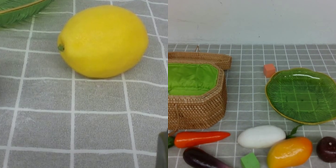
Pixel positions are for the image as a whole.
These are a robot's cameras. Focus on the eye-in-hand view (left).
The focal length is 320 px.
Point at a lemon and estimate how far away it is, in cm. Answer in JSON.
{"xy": [103, 41], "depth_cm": 27.2}
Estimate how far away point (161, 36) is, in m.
0.379
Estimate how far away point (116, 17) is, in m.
0.286
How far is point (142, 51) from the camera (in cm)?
29.8
